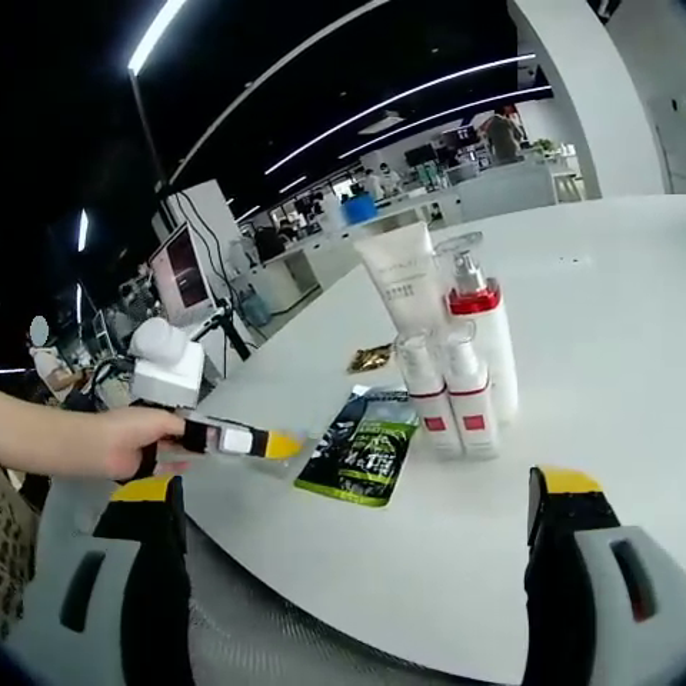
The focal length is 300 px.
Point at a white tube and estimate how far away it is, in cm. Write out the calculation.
Pixel: (396, 257)
Endpoints: (379, 290), (437, 272)
Size in the image = √((437 - 379)² + (290 - 272)²) = 61 px
Actual size ≈ 4.7 cm
Depth = focal length · actual size / size in the image = 300 · 4.7 / 61 = 23.1 cm
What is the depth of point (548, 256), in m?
0.49
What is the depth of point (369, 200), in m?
2.72
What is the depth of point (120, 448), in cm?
17.7
